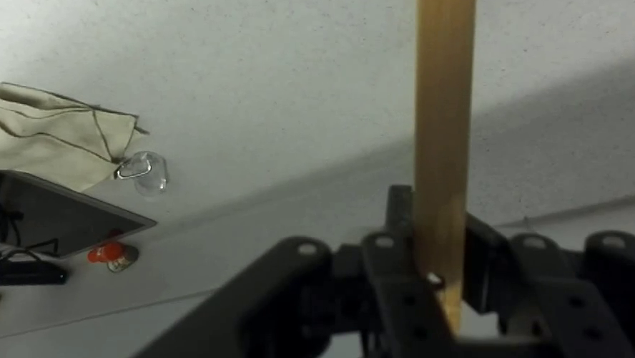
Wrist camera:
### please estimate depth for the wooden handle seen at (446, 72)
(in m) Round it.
Roughly 0.11 metres from the viewpoint.

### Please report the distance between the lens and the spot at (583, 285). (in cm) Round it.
It's 10 centimetres away.

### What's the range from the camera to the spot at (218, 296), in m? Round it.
About 0.11 metres from the camera.

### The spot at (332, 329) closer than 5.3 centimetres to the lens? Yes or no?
no

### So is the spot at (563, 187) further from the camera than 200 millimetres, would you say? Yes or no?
yes

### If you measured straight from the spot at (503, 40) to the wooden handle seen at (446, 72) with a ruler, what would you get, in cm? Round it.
About 35 centimetres apart.

